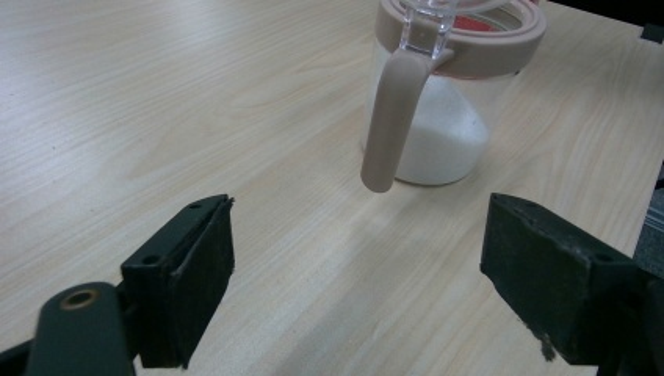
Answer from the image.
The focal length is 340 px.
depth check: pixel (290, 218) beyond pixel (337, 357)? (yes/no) Yes
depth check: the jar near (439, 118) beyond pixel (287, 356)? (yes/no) Yes
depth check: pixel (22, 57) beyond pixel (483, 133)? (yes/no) Yes
